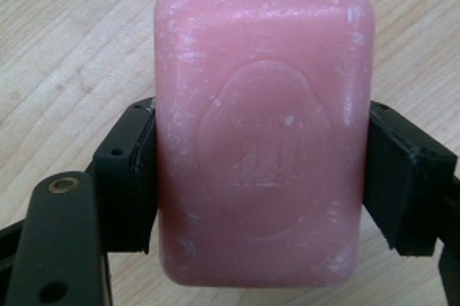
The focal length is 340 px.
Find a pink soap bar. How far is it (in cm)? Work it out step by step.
Location: (264, 46)
Opposite edges: (157, 135), (365, 135)
Size in the image = 365 − 157 = 208 px
Physical size ≈ 4.8 cm
Depth = focal length × physical size / size in the image = 340 × 4.8 / 208 = 7.8 cm
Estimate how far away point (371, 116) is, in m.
0.083
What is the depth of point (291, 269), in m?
0.081
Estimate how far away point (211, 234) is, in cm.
8.0
